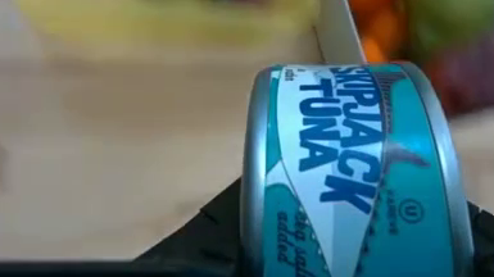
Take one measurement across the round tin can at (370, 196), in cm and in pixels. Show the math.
Real size ≈ 3.2 cm
Edges: (241, 196), (463, 196)
Apparent size = 463 - 241 = 222 px
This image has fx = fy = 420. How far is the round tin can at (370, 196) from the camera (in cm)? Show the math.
Distance from the camera = focal length · real size / apparent size = 420 · 3.2 / 222 = 6.1 cm
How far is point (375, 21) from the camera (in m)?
0.34
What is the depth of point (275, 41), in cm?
33.6
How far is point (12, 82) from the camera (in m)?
0.25
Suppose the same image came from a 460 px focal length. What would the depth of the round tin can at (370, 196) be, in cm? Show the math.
Distance from the camera = focal length · real size / apparent size = 460 · 3.2 / 222 = 6.6 cm
